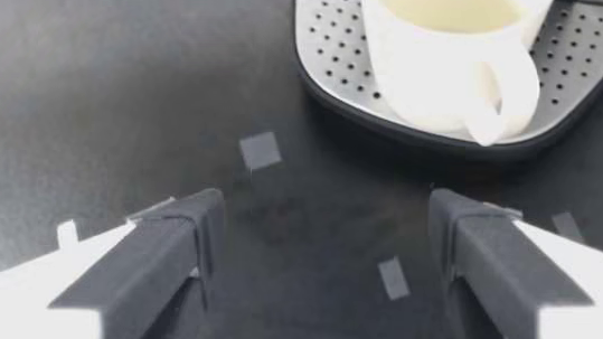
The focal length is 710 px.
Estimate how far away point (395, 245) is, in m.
0.359
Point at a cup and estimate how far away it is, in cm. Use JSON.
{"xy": [458, 1], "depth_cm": 34.6}
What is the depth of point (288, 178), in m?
0.378
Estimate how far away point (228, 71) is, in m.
0.406
